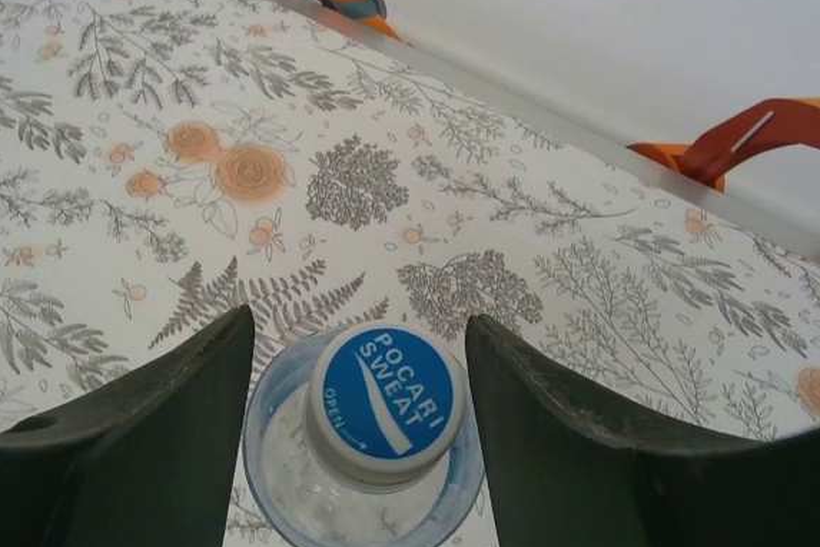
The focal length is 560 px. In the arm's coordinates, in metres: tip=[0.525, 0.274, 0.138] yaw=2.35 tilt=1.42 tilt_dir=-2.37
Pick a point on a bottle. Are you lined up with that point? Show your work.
Bottle: pixel (321, 491)
Spot straight below the gripper: (344, 437)
Error right in the picture ≈ -0.008 m
Error up in the picture ≈ -0.040 m
Picture right, in the arm's axes = (cos(yaw), sin(yaw)) = (cos(2.35), sin(2.35)) = (-0.703, 0.711)
Picture up, in the arm's axes = (-sin(yaw), cos(yaw)) = (-0.711, -0.703)
Move = error right × picture right + error up × picture up = -0.008 × (-0.703, 0.711) + (-0.040) × (-0.711, -0.703) = (0.034, 0.022) m
New position = tip + move = (0.525, 0.274) + (0.034, 0.022) = (0.559, 0.296) m
Distance to move = √(0.034² + 0.022²) = 0.040 m
Lined up (within 0.02 m)? 0.040 ≥ 0.02, so no
